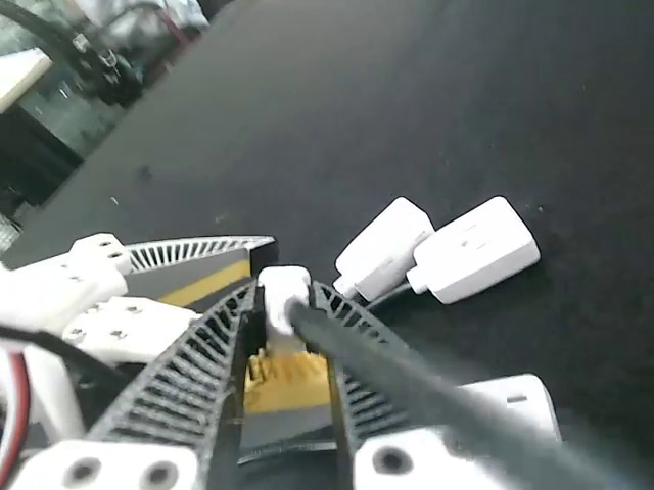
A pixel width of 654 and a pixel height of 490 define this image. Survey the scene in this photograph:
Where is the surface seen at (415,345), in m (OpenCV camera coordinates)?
(0.044, 0.050, 0.216)

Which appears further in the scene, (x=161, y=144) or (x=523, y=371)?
(x=161, y=144)

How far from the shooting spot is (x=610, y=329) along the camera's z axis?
0.178m

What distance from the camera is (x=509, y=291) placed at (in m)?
0.207

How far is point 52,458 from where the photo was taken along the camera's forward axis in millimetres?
73

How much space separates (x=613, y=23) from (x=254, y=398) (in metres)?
0.287

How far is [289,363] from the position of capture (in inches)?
5.15

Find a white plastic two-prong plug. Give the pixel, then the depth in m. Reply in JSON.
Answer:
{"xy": [283, 286], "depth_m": 0.127}

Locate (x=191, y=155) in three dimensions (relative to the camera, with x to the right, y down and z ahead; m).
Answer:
(-0.127, -0.081, 0.456)

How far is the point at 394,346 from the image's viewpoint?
102mm

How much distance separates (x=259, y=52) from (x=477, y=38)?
0.885 feet

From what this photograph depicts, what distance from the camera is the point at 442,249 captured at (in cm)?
21.5

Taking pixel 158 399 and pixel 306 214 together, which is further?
pixel 306 214

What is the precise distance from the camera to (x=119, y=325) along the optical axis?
143 millimetres

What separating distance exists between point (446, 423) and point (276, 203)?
270 millimetres

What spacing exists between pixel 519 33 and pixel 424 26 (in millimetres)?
89

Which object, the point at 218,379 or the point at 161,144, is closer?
the point at 218,379

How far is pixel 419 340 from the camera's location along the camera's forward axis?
21.6 cm
